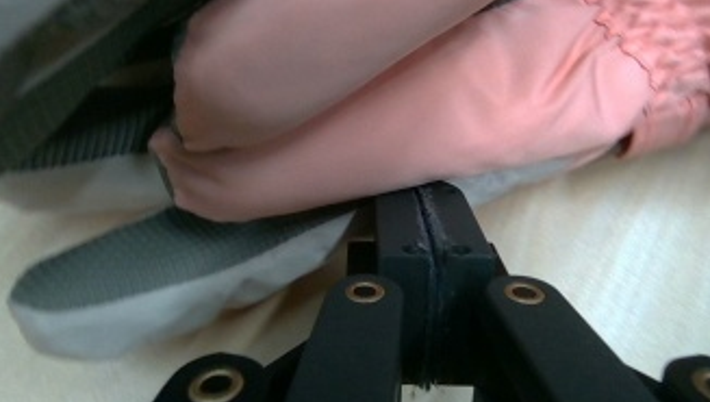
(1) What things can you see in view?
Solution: I can see pink and grey fabric items that look like gloves or mitts, my black gripper, and a pale surface.
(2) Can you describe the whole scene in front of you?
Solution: Soft pink and grey items that look like gloves or mitts are piled on a pale, light-coloured surface. My black gripper reaches in from the bottom, with its jaws together against the pile. Some of the grey parts have a ribbed texture, and there is gathered pink fabric at the upper right.
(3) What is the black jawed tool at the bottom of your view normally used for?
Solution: It is a gripper, used for grasping and holding objects.
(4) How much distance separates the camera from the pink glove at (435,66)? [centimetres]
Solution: ~9.4 cm.
